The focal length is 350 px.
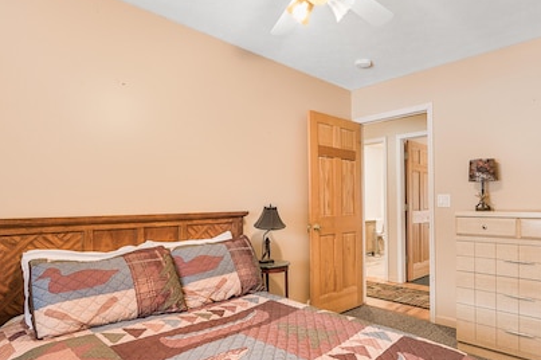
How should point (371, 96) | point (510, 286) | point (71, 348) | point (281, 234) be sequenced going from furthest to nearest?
point (371, 96) > point (281, 234) > point (510, 286) > point (71, 348)

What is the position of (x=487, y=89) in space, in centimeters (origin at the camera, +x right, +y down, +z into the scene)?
(189, -78, 285)

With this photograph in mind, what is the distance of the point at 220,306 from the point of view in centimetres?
197

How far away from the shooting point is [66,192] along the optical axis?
7.28ft

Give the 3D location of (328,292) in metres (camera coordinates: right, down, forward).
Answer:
(0.59, 1.12, 3.36)

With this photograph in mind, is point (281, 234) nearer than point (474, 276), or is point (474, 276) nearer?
point (474, 276)

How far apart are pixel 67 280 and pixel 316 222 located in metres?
2.09

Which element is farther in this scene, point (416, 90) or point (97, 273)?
point (416, 90)

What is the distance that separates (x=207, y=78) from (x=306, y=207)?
148 centimetres

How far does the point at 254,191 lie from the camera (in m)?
3.08

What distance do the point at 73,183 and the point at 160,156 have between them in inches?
21.9

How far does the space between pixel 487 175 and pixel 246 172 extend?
6.59 ft

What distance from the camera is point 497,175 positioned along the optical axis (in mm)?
2730

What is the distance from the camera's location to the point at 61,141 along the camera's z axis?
2217 mm

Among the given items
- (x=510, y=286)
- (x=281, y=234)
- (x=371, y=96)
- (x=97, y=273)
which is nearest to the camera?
(x=97, y=273)

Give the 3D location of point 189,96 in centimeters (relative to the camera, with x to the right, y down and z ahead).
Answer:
(-57, -61, 275)

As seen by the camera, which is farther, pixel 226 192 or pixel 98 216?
pixel 226 192

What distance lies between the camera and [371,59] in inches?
125

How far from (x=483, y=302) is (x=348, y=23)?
2.30 meters

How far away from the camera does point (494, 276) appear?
234cm

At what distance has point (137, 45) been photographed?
2.54 meters

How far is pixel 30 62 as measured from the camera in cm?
216

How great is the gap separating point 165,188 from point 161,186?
3 cm
